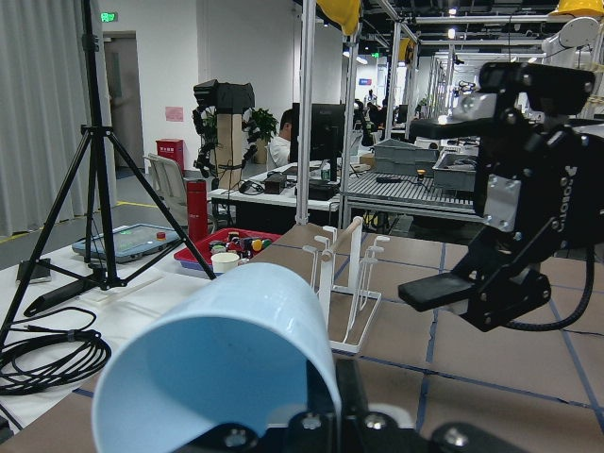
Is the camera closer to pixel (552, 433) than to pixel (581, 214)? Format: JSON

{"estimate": false}

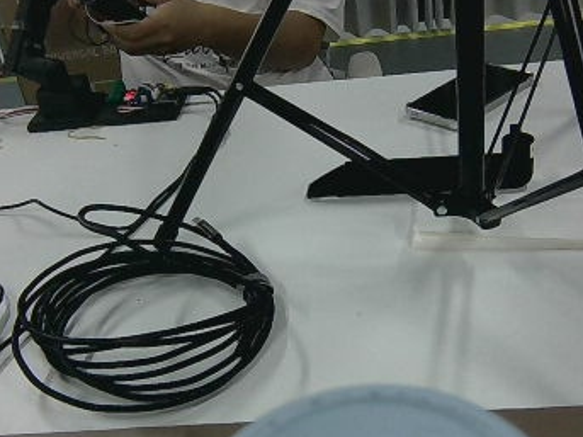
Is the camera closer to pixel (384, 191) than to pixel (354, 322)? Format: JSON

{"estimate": false}

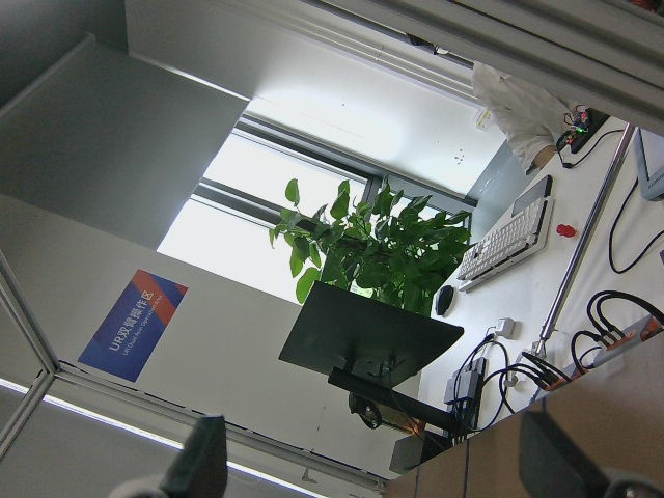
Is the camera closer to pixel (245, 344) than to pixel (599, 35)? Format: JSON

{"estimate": false}

